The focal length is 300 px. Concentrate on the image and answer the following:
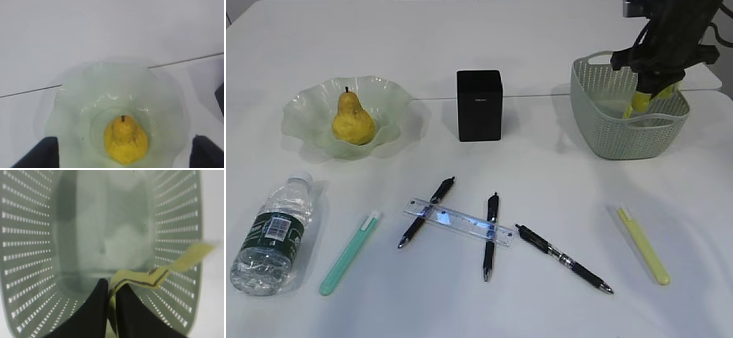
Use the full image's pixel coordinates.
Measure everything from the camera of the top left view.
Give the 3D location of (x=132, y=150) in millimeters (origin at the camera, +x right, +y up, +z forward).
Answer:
(30, -98, 445)

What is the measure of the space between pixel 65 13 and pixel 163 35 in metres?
0.205

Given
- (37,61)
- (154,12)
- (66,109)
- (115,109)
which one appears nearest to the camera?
(66,109)

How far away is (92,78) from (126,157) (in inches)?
5.74

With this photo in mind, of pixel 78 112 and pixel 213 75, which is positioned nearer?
pixel 78 112

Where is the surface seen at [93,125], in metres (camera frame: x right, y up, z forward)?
(-0.032, -0.071, 0.519)

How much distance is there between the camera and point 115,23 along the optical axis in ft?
1.986

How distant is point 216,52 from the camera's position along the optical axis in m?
0.579

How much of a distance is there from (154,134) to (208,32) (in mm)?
244

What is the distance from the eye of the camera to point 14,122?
524 millimetres

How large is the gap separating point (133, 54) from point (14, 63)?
0.225 m

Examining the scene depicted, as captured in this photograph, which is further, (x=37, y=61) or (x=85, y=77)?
(x=37, y=61)

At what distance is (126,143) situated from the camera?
44.2cm

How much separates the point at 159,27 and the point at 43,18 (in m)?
0.234

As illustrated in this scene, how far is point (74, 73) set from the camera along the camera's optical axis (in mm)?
559

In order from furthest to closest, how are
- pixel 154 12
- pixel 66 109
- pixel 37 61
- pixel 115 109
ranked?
1. pixel 154 12
2. pixel 37 61
3. pixel 115 109
4. pixel 66 109

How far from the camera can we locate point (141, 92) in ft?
1.707

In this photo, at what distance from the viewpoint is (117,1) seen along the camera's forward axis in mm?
627

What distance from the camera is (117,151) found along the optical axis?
1.467 ft

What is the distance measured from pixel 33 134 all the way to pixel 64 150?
80 millimetres

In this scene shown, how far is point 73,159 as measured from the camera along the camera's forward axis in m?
0.468

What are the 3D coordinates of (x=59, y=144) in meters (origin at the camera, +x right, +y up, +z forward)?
(-0.080, -0.092, 0.464)

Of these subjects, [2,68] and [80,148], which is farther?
[2,68]
